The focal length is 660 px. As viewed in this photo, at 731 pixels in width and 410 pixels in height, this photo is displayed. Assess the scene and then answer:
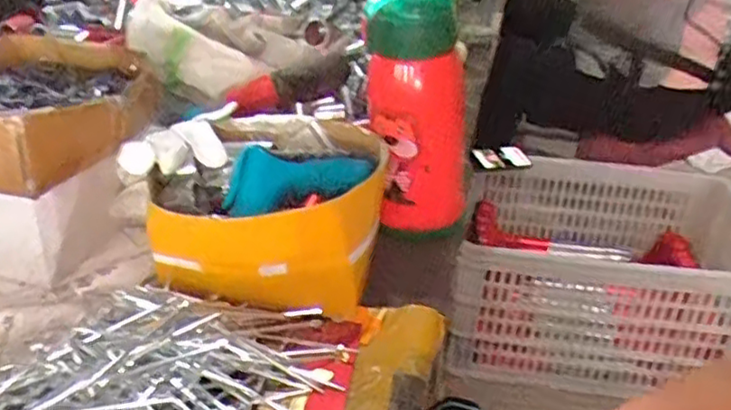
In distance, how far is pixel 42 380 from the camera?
428mm

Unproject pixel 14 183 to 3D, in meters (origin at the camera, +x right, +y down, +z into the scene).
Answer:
(-0.247, -0.015, 0.467)

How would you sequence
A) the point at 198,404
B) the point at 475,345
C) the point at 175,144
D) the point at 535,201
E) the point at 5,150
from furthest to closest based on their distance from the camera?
the point at 535,201, the point at 475,345, the point at 175,144, the point at 5,150, the point at 198,404

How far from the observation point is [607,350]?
117.8cm

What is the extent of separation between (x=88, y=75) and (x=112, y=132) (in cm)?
11.0

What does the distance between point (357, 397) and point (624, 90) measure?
1318 mm

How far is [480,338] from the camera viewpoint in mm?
1178

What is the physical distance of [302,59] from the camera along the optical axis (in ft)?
2.374

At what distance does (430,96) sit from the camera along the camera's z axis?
51.7cm

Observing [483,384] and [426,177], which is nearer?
[426,177]

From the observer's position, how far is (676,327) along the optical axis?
1095 millimetres

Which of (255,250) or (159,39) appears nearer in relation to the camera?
(255,250)

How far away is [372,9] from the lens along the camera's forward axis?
523mm

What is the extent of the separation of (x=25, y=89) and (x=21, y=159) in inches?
3.98

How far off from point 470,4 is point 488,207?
0.460 meters

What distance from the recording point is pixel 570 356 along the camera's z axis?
119.5cm

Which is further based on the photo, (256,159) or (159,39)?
(159,39)

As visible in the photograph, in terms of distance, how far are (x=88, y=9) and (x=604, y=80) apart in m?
1.102

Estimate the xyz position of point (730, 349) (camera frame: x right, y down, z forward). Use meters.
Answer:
(0.617, 0.244, 1.124)

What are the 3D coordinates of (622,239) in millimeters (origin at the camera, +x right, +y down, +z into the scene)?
(548, 73, 1418)

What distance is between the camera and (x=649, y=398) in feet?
1.084

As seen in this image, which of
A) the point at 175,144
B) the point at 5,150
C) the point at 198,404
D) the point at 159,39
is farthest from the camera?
the point at 159,39

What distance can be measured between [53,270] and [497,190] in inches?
40.06
